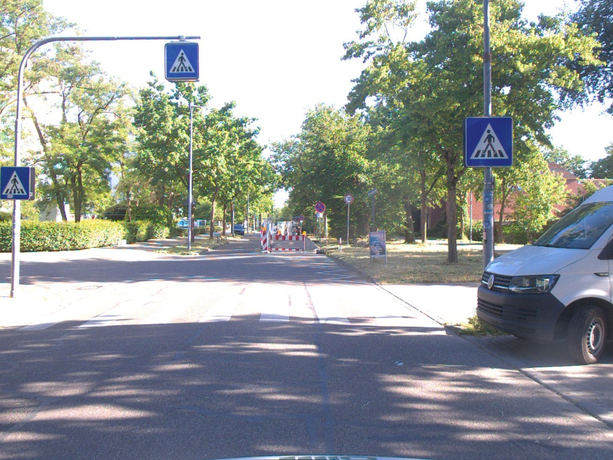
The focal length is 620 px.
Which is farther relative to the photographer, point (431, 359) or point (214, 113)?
point (214, 113)

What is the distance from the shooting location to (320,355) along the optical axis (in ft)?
23.9

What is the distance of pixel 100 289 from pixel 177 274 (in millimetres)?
4283

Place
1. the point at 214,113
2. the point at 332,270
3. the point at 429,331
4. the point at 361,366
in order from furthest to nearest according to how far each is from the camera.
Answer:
the point at 214,113, the point at 332,270, the point at 429,331, the point at 361,366

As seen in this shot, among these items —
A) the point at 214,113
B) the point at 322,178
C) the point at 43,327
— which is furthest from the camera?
the point at 214,113

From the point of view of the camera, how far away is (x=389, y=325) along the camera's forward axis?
981cm

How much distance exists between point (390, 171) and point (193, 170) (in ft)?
47.9

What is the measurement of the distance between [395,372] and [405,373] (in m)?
0.11

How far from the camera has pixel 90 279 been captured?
18.9 metres

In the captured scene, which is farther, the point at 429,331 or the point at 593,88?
the point at 593,88

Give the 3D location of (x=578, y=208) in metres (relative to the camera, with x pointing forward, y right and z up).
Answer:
(8.50, 3.71, 0.27)

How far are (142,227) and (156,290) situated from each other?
114 feet

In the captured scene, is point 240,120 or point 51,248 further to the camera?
point 240,120

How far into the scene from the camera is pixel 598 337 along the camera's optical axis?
714 centimetres

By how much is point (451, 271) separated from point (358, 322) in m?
9.20

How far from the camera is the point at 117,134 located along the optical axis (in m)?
50.8

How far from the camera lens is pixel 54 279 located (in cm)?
1885

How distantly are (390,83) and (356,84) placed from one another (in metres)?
1.30

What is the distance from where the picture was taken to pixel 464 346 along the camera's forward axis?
810cm

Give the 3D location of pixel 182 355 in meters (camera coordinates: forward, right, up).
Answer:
(7.18, -1.44, -1.39)

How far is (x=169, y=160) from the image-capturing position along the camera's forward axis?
40.8 m

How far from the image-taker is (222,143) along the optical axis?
42.1m

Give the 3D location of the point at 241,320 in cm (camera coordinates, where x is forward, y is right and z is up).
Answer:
(991, -104, -138)
